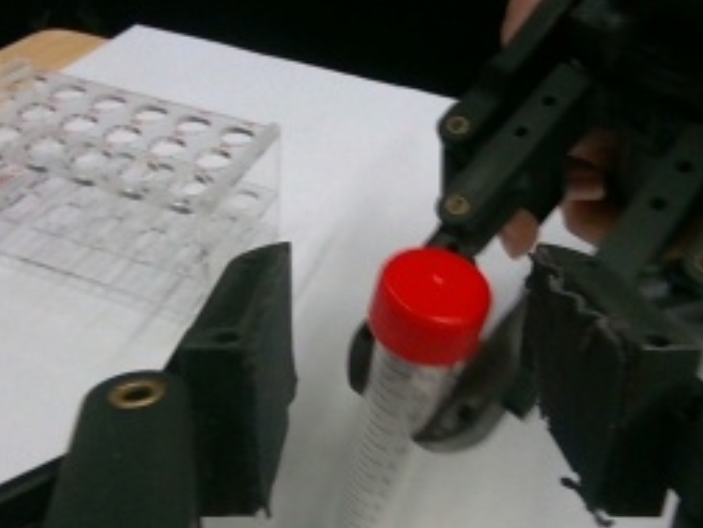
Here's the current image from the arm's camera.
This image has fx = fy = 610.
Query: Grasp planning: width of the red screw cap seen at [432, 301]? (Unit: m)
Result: Something like 0.019 metres.
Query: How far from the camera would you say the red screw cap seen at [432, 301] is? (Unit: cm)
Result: About 10.4 centimetres from the camera.
